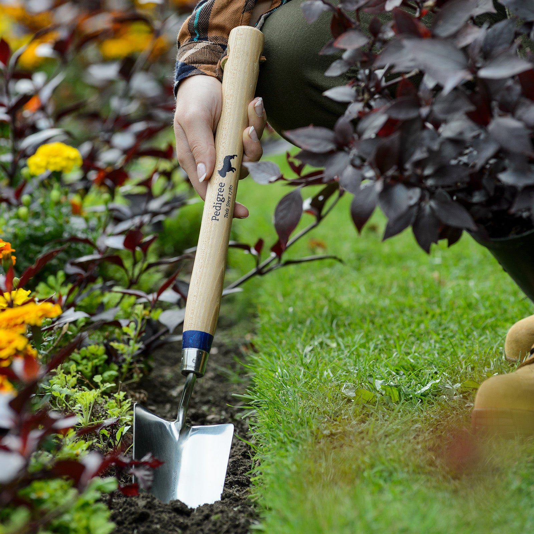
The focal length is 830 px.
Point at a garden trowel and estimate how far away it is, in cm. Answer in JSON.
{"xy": [204, 295], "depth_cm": 72.5}
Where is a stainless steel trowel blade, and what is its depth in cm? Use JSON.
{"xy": [184, 458], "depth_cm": 70.9}
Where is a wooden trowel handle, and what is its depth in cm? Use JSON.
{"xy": [222, 192], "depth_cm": 73.4}
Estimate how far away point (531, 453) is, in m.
0.623
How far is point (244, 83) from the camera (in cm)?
75.2
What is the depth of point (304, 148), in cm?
59.1
